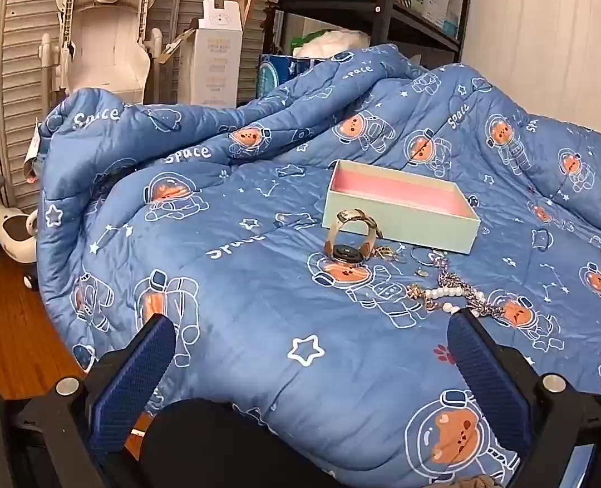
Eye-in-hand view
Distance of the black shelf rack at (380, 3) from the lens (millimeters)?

773 millimeters

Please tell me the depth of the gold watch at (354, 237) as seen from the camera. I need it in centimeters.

41.2 centimeters

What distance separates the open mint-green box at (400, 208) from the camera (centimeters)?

39.6 centimeters

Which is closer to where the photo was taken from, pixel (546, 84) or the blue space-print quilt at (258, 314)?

the blue space-print quilt at (258, 314)

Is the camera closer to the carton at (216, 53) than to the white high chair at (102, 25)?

yes

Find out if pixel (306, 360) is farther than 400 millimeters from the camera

no

